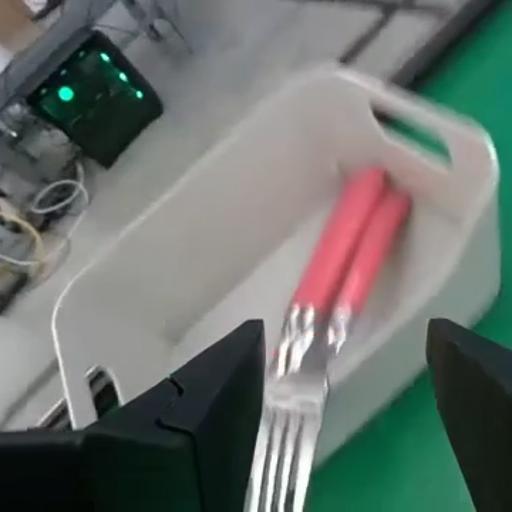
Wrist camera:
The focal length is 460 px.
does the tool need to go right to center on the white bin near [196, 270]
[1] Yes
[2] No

2

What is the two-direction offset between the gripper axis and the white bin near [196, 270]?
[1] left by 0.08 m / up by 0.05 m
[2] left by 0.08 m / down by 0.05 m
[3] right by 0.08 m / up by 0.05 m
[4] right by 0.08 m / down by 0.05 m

2

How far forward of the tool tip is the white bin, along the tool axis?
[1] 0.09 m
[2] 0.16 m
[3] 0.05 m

2

